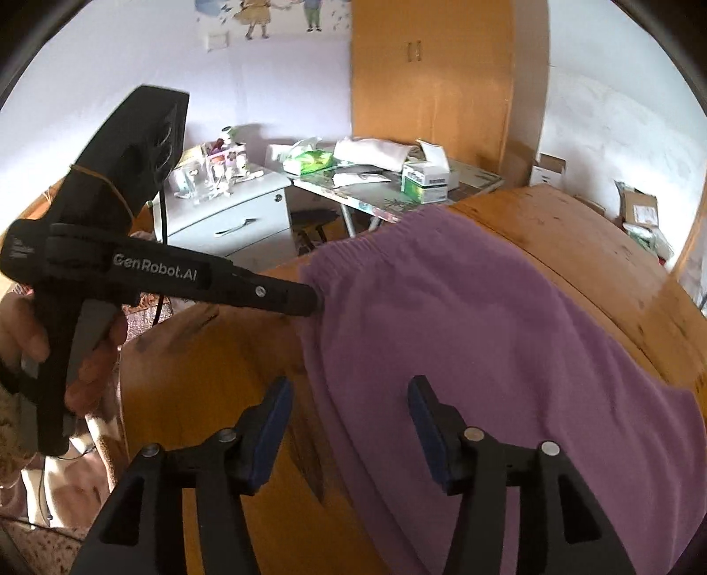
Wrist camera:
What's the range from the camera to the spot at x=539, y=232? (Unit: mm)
270
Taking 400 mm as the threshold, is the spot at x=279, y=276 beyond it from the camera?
no
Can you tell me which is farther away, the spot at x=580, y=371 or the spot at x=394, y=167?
spot at x=394, y=167
